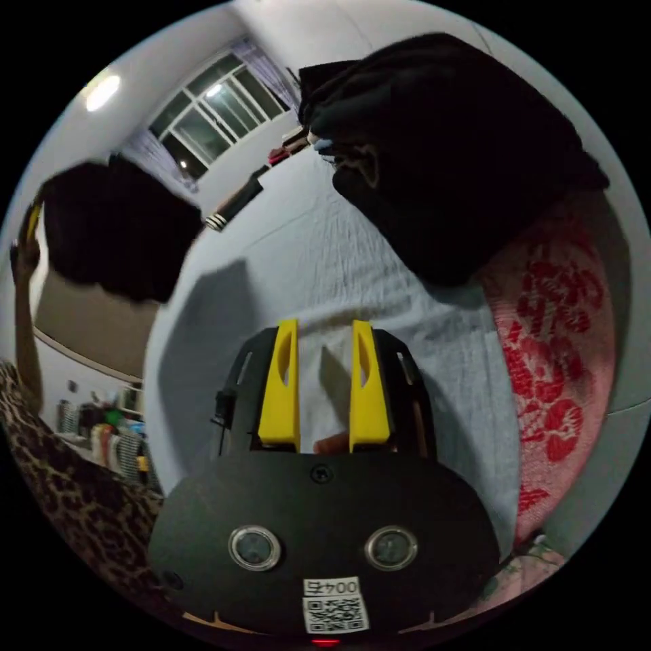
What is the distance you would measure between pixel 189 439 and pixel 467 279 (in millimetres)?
305

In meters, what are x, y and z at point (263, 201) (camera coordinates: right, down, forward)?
(-0.150, -0.319, 0.381)

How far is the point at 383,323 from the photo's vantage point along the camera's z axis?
5.15 inches

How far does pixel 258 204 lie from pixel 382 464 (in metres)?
0.519

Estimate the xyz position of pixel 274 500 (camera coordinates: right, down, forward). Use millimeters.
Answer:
(-14, 45, 39)

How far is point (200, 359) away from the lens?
201 mm

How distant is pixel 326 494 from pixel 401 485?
0.021 metres

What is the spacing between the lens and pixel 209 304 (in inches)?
9.71

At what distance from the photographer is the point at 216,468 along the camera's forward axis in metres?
0.044

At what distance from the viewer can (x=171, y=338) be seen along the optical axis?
272mm

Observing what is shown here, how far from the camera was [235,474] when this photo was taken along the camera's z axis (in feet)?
0.143

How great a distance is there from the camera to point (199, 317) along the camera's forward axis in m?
0.245

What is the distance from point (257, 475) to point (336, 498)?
23 mm

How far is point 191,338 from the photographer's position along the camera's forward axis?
9.14 inches

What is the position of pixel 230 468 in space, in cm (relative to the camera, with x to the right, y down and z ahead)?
(-2.9, 4.1, 4.5)

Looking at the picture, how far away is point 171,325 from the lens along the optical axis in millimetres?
295
